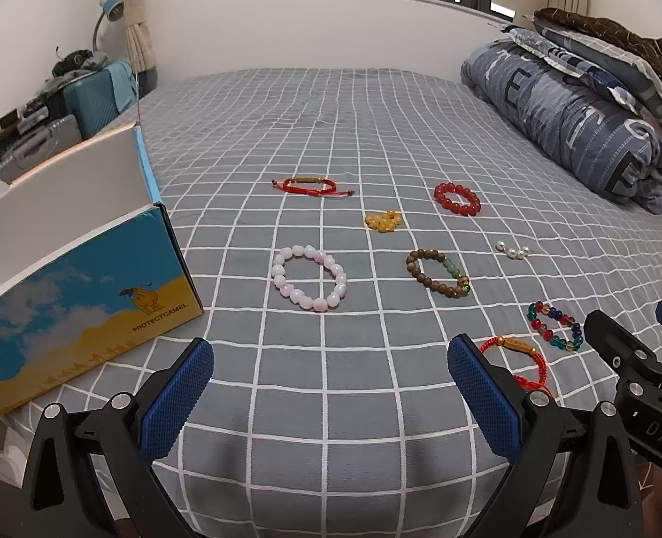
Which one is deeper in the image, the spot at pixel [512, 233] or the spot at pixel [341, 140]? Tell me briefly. The spot at pixel [341, 140], by depth.
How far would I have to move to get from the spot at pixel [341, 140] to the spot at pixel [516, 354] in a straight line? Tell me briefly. Looks like 49.4 centimetres.
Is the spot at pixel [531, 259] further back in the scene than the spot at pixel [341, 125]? Nope
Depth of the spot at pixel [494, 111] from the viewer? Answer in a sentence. The depth is 83.0 centimetres.
